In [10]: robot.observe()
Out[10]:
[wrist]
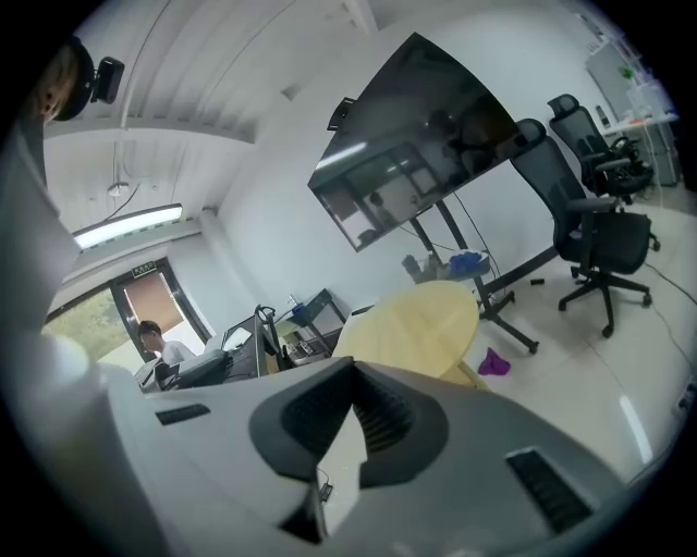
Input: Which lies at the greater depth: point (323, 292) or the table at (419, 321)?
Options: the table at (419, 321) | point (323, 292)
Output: point (323, 292)
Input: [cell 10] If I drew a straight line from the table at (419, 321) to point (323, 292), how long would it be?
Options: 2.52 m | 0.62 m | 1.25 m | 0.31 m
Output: 1.25 m
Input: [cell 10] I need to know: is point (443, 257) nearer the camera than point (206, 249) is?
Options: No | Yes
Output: Yes
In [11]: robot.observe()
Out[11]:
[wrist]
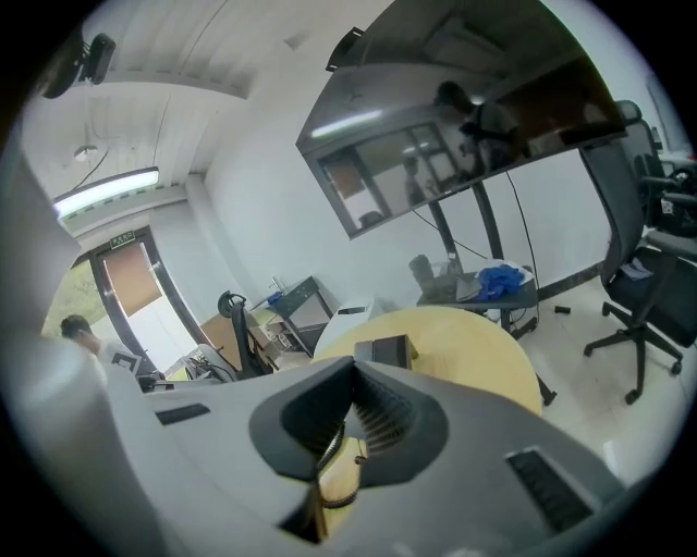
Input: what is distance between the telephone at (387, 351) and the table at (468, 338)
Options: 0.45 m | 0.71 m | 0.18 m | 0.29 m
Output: 0.18 m
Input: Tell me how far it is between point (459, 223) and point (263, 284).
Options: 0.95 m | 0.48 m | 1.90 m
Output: 1.90 m
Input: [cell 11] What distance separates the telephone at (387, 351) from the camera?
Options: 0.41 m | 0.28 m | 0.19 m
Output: 0.28 m
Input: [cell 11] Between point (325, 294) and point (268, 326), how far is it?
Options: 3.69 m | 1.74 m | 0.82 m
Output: 0.82 m
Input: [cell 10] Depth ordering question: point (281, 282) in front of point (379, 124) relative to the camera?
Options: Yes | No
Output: No
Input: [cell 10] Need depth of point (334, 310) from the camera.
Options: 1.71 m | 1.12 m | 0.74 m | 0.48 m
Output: 1.71 m
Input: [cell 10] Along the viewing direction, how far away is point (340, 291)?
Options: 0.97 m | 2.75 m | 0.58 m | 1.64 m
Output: 1.64 m
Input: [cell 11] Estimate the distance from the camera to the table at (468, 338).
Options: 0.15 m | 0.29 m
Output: 0.29 m
